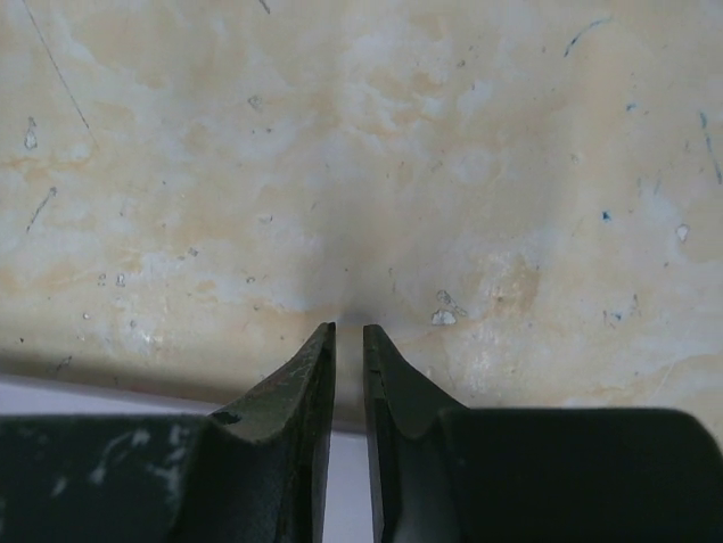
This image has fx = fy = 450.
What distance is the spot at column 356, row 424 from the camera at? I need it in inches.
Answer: Approx. 6.2 in.
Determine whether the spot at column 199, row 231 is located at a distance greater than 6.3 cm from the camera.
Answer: Yep.
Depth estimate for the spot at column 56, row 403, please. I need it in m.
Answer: Approx. 0.159 m.
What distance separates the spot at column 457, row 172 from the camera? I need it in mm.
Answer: Approx. 147 mm.
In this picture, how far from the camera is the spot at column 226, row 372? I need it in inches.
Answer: Approx. 6.2 in.
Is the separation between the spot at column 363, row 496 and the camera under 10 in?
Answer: Yep.
